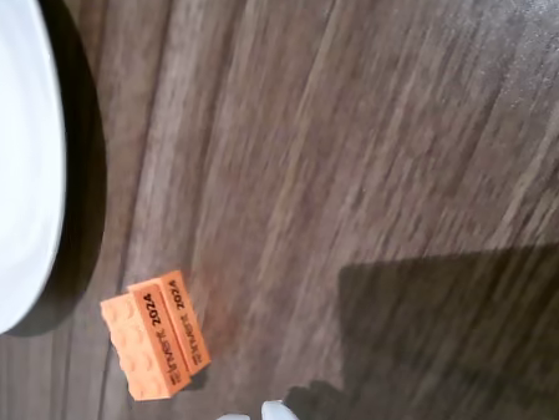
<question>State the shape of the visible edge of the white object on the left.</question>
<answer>Curved, like an arc</answer>
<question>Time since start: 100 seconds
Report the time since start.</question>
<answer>100 seconds</answer>
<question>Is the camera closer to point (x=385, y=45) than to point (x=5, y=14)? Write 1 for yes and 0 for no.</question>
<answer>1</answer>
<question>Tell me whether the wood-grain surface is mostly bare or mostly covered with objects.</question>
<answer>The surface is mostly bare.</answer>
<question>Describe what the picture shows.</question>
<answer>Orange toy bricks printed with dark text sit on a brown wood-grain surface, with part of a white rounded object at the left edge and dark shadows nearby.</answer>
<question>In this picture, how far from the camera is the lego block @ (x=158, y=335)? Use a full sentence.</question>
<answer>In this image, the depth of the lego block @ (x=158, y=335) is roughly 130 mm.</answer>
